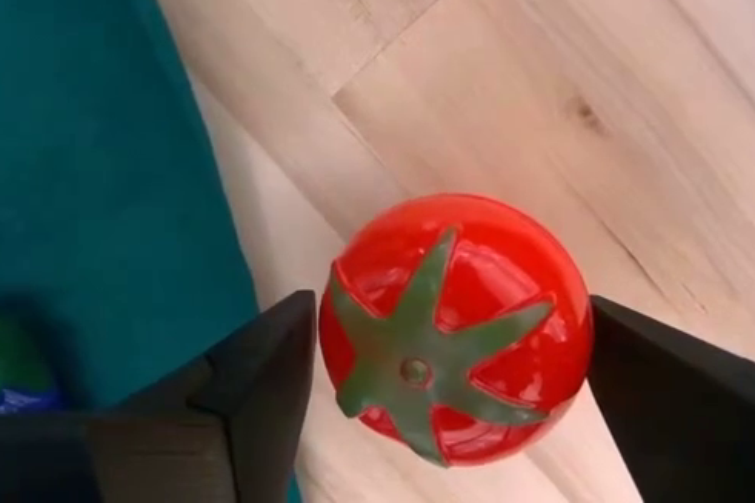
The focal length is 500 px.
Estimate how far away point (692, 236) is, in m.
0.13
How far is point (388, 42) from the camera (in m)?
0.13
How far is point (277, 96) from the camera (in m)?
0.13
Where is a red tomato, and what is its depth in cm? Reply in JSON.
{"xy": [457, 325], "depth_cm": 8.3}
